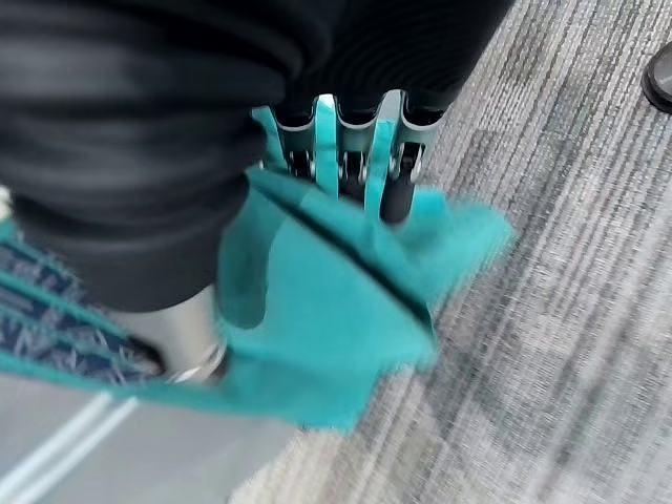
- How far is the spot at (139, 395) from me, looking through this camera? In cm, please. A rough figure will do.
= 11
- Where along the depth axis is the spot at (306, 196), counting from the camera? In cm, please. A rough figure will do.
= 13
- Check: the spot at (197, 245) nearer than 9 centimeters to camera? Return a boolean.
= true
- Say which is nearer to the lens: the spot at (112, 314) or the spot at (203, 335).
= spot at (112, 314)
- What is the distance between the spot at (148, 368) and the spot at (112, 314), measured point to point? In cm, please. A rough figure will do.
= 3
